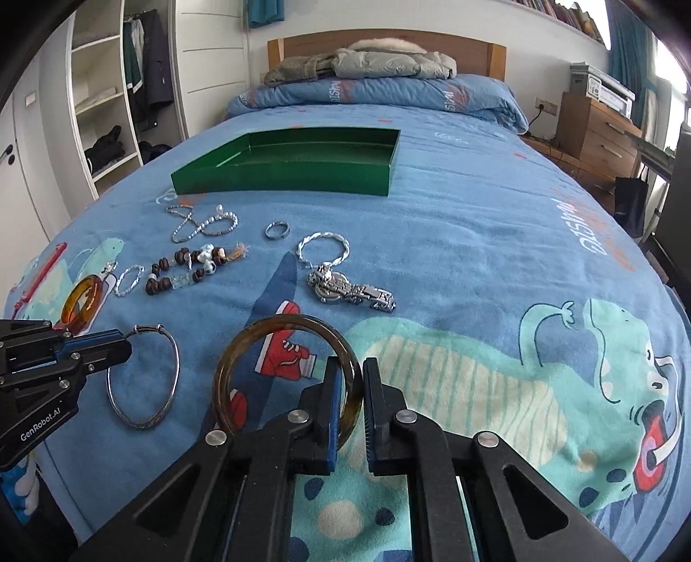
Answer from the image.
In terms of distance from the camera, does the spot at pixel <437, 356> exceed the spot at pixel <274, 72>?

no

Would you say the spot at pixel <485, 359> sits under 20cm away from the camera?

yes

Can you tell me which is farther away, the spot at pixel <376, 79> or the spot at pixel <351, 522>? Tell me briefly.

The spot at pixel <376, 79> sits farther back.

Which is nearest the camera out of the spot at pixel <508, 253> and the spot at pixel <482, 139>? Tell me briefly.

I'd say the spot at pixel <508, 253>.

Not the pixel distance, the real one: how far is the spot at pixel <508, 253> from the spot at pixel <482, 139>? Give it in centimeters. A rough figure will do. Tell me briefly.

Close to 56cm.

